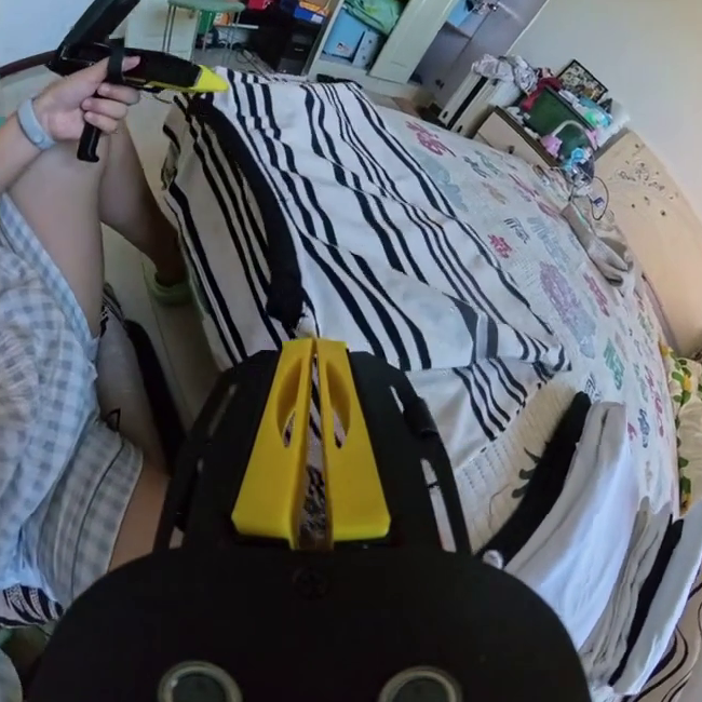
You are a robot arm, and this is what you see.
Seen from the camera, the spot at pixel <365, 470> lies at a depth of 7 cm.
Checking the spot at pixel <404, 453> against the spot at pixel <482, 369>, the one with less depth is the spot at pixel <404, 453>.
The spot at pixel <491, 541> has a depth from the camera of 24 cm.
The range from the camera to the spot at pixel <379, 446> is 8 cm.
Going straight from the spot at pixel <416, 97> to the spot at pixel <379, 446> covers 305 cm.
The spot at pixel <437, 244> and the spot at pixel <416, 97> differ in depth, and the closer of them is the spot at pixel <437, 244>.
